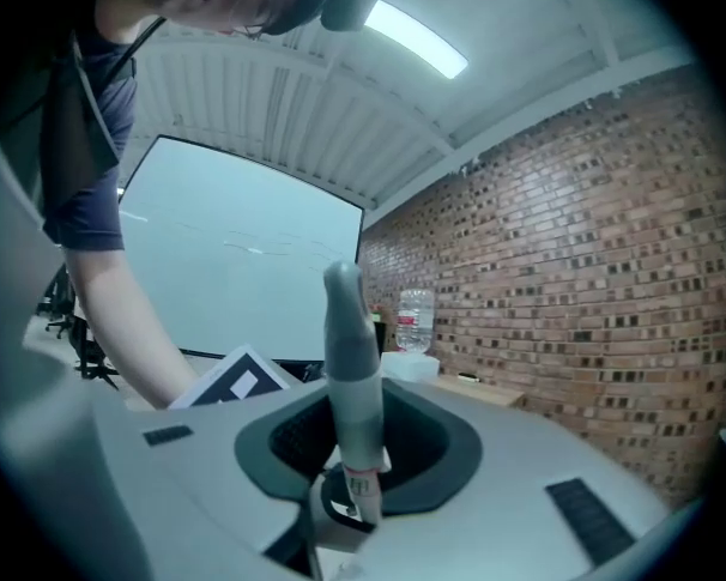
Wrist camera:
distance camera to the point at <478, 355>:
1028 millimetres
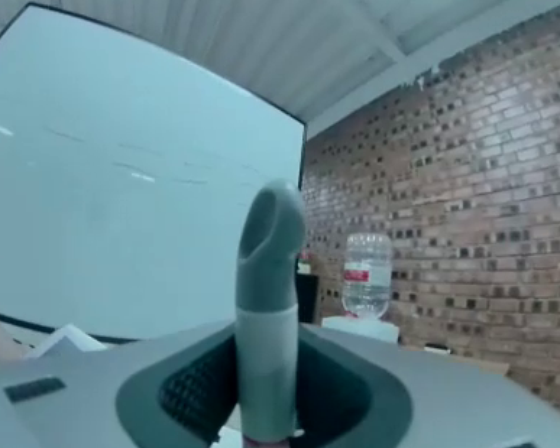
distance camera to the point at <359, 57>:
1628 millimetres
